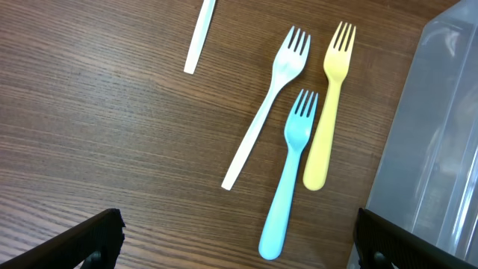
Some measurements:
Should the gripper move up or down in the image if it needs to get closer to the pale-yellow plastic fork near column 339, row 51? up
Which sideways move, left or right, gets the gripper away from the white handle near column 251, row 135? left
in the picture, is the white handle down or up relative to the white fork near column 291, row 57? down
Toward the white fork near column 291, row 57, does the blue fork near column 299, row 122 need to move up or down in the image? up
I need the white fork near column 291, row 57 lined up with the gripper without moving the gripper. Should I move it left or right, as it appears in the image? left
